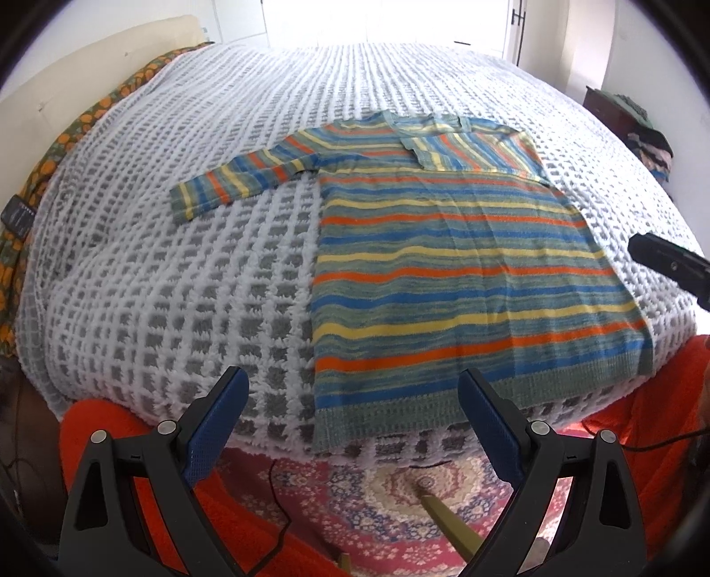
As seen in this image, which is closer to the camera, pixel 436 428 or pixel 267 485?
pixel 436 428

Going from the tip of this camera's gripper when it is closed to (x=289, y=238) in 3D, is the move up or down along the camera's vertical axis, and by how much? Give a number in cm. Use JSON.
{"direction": "up", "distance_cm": 9.4}

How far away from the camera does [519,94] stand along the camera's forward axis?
0.58 meters

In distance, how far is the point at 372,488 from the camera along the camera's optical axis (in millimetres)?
518

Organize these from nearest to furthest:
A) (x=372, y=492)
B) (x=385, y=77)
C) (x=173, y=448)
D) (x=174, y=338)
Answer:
(x=173, y=448) → (x=174, y=338) → (x=372, y=492) → (x=385, y=77)

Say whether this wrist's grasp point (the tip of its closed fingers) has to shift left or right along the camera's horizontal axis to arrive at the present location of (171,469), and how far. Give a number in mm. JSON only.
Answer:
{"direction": "left", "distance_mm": 48}

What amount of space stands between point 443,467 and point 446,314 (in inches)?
20.77

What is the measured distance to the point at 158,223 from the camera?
320mm

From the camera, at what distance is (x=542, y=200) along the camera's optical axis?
0.29 m

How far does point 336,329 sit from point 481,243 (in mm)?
169

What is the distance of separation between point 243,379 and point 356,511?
0.60 m

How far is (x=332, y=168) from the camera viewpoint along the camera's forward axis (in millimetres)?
344

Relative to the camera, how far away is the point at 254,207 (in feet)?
1.04

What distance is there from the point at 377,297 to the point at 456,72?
939 millimetres

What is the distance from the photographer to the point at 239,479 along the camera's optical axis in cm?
52.8

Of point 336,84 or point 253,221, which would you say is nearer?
point 253,221

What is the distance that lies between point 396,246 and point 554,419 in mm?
224

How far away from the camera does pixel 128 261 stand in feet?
0.93

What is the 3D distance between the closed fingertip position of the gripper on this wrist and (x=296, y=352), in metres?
0.09

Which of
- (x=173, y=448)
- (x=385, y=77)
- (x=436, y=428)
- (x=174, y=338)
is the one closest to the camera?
(x=173, y=448)

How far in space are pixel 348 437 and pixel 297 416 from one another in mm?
39

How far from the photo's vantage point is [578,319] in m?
0.19

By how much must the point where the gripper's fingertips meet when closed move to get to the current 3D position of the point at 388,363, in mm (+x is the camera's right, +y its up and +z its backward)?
(26, -16, -64)

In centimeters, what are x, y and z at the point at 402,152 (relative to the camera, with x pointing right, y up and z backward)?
(7.3, 21.2, -36.4)

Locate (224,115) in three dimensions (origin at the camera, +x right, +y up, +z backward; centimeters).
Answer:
(-31.3, 43.6, -50.8)

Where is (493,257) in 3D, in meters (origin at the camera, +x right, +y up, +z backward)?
(0.137, 0.036, -0.242)

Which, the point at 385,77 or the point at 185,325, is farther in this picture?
the point at 385,77
